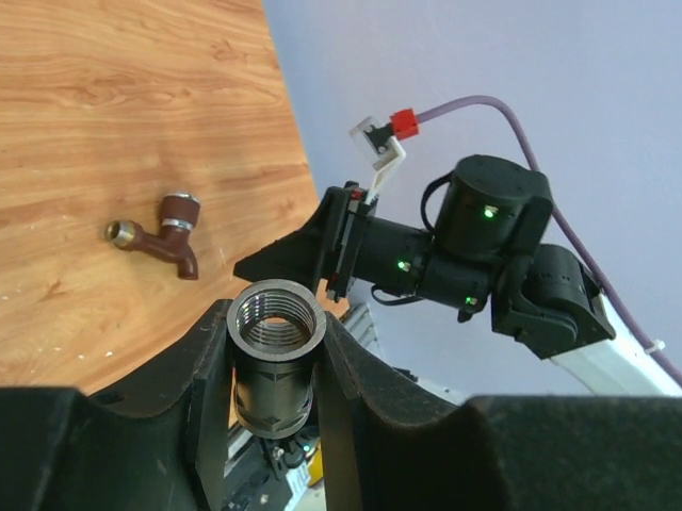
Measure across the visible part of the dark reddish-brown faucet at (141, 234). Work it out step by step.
Real size ≈ 8.1 cm
Opposite edges: (105, 233), (188, 236)
Apparent size = sqrt((188 - 105)^2 + (236 - 233)^2) = 83 px
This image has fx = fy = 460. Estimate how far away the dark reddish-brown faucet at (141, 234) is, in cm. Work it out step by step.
Distance = focal length * real size / apparent size = 460 * 8.1 / 83 = 44.9 cm
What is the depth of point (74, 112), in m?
0.402
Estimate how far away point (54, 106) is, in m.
0.387
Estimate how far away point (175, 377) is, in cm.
8.7
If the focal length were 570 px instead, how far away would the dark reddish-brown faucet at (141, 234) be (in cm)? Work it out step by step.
Distance = focal length * real size / apparent size = 570 * 8.1 / 83 = 55.6 cm
